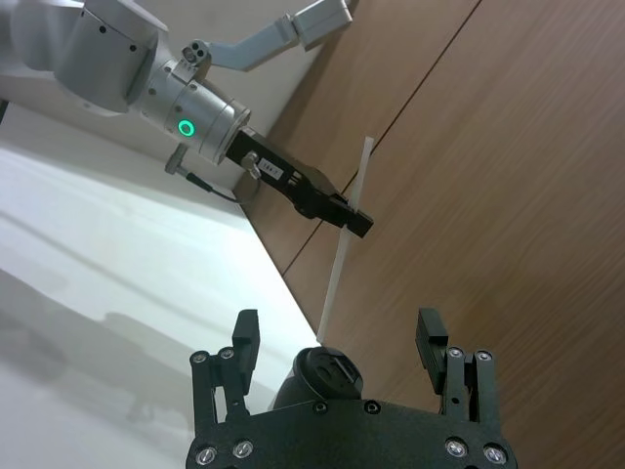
Out of the point at 313,376 and the spot at 80,149, which is closer in? Answer in a sentence. Weighing the point at 313,376 against the spot at 80,149 for camera distance, the nearer is the point at 313,376.
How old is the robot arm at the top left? The photo can't show how old the robot arm is.
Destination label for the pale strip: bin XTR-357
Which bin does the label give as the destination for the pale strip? Bin XTR-357
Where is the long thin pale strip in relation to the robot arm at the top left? The strip is in the black gripper at the end of that arm.
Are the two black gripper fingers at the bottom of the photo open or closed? Open, spread apart
